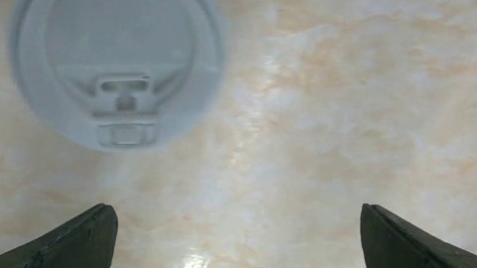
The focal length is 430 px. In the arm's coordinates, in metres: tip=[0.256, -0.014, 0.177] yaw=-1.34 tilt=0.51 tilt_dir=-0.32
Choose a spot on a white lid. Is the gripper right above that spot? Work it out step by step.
White lid: pixel (116, 44)
Spot straight below the gripper: (169, 88)
Offset right in the picture ≈ -0.033 m
Offset up in the picture ≈ 0.050 m
Picture right, in the arm's axes = (cos(yaw), sin(yaw)) = (cos(-1.34), sin(-1.34)) = (0.229, -0.973)
Picture up, in the arm's axes = (-sin(yaw), cos(yaw)) = (0.973, 0.229)
Move = offset right × picture right + offset up × picture up = -0.033 × (0.229, -0.973) + 0.050 × (0.973, 0.229) = (0.041, 0.044) m
New position = tip + move = (0.256, -0.014) + (0.041, 0.044) = (0.297, 0.030) m
Distance to move = √(0.041² + 0.044²) = 0.060 m
Lined up (within 0.02 m)? 0.060 ≥ 0.02, so no
